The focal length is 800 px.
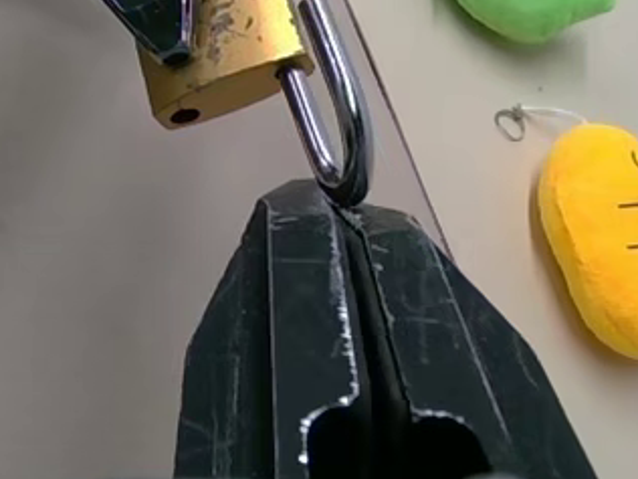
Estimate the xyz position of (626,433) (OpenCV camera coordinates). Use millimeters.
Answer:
(115, 72, 313)

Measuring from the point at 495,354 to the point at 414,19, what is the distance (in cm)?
31.1

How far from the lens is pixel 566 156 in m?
0.33

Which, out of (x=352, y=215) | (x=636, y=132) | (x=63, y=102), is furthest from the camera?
(x=636, y=132)

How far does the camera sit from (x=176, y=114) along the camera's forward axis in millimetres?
106

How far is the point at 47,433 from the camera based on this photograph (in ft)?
0.70

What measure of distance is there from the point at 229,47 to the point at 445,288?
4.4 centimetres

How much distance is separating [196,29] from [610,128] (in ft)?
0.90

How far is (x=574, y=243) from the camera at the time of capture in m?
0.31

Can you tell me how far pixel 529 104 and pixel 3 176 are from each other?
239 mm

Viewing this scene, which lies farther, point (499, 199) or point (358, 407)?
point (499, 199)

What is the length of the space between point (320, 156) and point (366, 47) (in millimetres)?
253

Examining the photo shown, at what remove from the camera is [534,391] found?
67mm

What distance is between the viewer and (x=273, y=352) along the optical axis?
66mm

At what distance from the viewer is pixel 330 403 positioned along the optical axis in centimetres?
6.3

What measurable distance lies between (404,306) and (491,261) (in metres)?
0.25

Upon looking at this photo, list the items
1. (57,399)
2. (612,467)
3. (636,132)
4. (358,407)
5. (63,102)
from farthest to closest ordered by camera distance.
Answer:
(636,132) → (612,467) → (63,102) → (57,399) → (358,407)

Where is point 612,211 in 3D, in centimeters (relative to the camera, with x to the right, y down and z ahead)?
(11.1, -1.1, 31.0)

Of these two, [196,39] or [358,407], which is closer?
[358,407]

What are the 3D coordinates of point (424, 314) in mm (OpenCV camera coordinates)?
(9, 6, 71)

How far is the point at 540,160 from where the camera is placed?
356 millimetres

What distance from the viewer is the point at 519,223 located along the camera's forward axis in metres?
0.33

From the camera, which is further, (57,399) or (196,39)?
(57,399)
